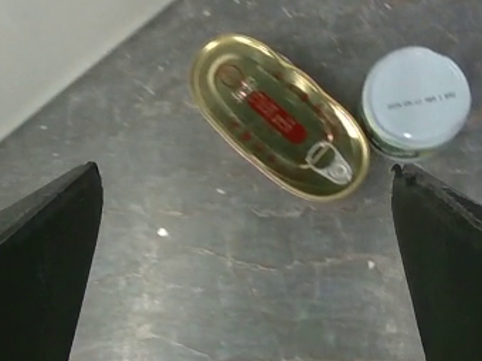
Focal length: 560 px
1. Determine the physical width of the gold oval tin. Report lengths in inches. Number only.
3
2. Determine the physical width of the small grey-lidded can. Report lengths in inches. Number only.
3
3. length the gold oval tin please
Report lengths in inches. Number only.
6
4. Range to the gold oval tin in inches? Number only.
15
